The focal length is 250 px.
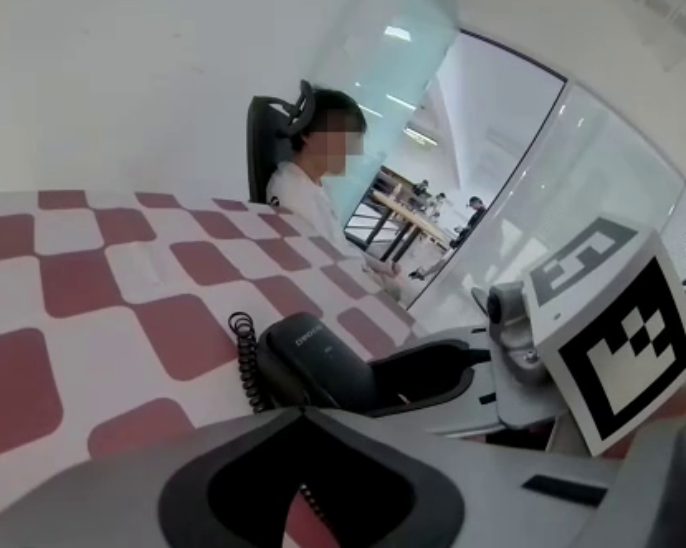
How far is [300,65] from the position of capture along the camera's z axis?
0.887m

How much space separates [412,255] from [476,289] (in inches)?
77.30

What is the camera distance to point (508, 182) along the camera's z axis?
157.8 cm

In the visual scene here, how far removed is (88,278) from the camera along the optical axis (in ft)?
0.491

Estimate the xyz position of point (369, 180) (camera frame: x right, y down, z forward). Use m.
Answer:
(0.226, -0.759, 1.994)

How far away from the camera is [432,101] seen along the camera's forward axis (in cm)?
274.8

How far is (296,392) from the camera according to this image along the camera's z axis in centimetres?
14.8

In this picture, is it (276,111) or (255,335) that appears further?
(276,111)

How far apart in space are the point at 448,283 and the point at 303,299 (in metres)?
1.763

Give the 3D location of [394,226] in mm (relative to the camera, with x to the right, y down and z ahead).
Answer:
(757, -691, 3677)

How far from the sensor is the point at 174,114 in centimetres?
64.5

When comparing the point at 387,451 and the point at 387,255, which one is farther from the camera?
the point at 387,255

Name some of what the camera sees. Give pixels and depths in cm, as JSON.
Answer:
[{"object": "handset", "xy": [326, 359], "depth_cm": 16.3}]

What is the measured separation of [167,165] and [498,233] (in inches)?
77.34

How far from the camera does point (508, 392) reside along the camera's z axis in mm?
101

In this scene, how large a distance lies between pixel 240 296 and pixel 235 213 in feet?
0.719

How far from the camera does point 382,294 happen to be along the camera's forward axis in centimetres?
46.8

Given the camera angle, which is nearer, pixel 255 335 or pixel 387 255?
pixel 255 335
